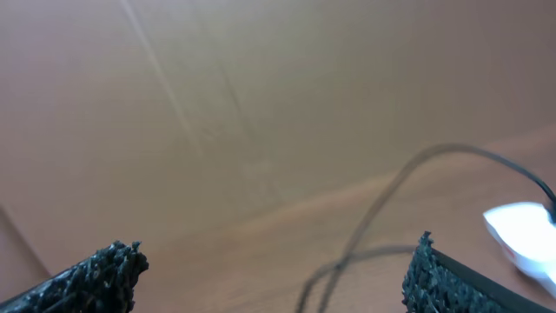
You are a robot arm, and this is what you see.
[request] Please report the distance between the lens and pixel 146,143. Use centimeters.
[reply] approx. 69.5 centimeters
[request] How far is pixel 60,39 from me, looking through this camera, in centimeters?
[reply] approx. 65.4 centimeters
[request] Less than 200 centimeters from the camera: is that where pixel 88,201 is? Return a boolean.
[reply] true
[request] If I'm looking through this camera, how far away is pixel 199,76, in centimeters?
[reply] approx. 62.4 centimeters
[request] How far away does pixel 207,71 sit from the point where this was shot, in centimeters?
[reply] approx. 61.7 centimeters
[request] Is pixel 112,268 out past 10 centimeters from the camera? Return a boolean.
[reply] false
